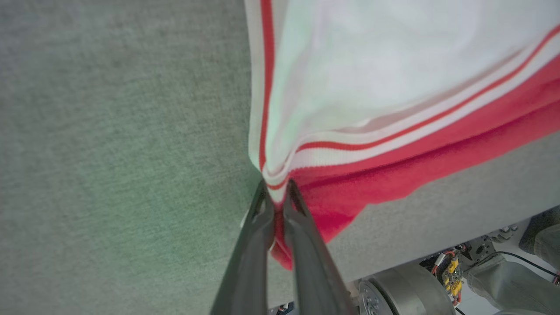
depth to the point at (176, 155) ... 9.5 cm.
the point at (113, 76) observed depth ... 8.1 cm.
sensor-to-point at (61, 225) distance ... 10.1 cm.
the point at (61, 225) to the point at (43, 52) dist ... 8.1 cm.
